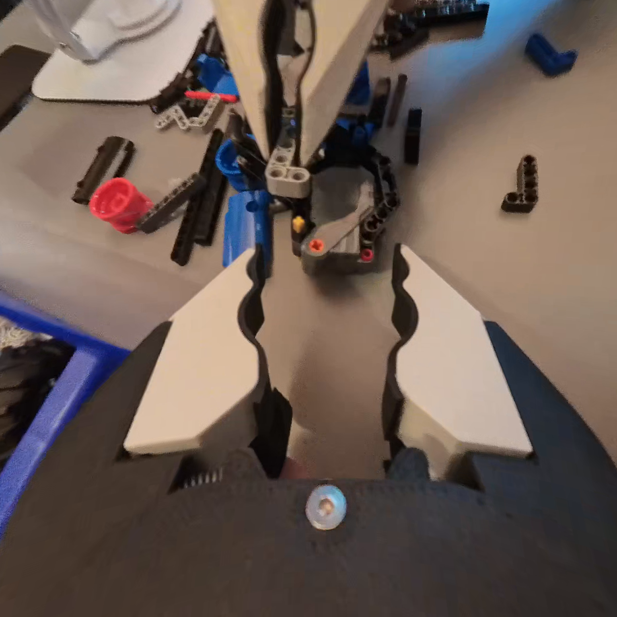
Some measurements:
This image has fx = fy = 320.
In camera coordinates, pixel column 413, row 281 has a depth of 11 cm.
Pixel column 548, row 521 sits 5 cm from the camera.
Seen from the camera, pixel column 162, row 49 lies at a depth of 28 cm.
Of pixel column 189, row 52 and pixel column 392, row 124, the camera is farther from pixel column 189, row 52.
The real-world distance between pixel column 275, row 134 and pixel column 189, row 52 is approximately 23 cm.
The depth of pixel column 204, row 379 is 8 cm.
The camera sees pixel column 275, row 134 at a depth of 12 cm.
